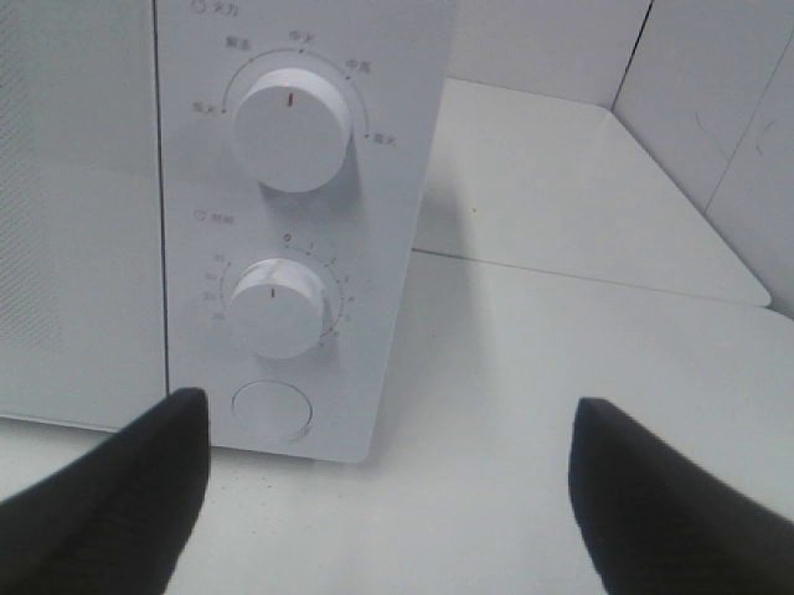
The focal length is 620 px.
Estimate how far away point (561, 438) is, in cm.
35.3
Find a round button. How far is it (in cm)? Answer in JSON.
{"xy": [272, 410], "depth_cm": 27.1}
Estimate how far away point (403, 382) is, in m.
0.364
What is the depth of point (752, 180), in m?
0.588
